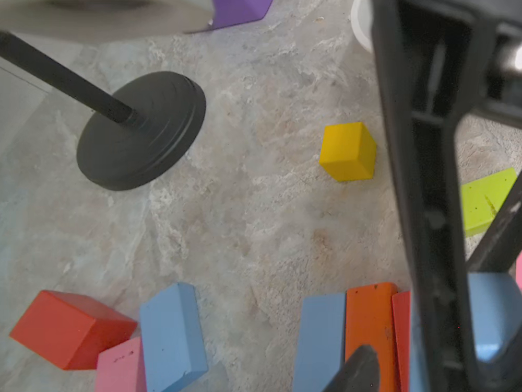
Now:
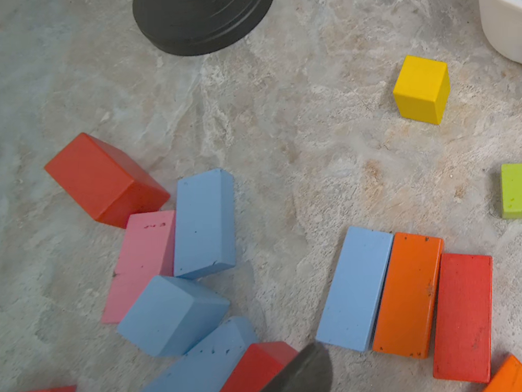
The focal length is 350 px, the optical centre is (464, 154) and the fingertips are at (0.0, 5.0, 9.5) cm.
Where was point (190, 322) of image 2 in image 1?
out of view
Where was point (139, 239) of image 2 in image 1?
[110, 374]
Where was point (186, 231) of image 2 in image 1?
[154, 352]
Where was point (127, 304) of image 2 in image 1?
out of view
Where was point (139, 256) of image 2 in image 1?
[112, 391]
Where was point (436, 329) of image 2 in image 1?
[401, 369]
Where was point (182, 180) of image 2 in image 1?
[144, 304]
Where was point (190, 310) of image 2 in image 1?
out of view
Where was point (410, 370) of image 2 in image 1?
out of view
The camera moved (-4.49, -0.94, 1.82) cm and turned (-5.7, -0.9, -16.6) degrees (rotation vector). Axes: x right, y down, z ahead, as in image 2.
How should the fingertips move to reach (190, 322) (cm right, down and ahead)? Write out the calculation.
In image 1: out of view, so can't triangulate
Estimated depth ≈ 18.2 cm
Right of the camera ≈ -14.3 cm
Down from the camera ≈ 8.1 cm
Offset = (right, down, depth) - fingertips = (-14.3, 8.1, 18.2) - (0.0, 5.0, 9.5) = (-14.3, 3.1, 8.7) cm
Between the fingers? no
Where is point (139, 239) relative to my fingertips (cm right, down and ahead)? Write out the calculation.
In image 1: (110, 374)
Lens distortion: small
Corrected for the turn = (110, 374) rotated by (5.7, 0.9, 16.6) degrees = (94, 225)
Parallax in x = 94 - 139 = -45 px
Pixels from centre = 94 - 464 = -370 px
Depth = (focal length · move right - pixels from centre · move ahead) / parallax = (350 · (-4.49) - (-370) · 1.82) / (-45) = (-1571.5 - (-673.4)) / (-45) = -898.1 / (-45) = 20.0 cm
Right of the camera ≈ -18.6 cm
Down from the camera ≈ 4.5 cm
Offset = (right, down, depth) - fingertips = (-18.6, 4.5, 20.0) - (0.0, 5.0, 9.5) = (-18.6, -0.5, 10.5) cm
Between the fingers? no
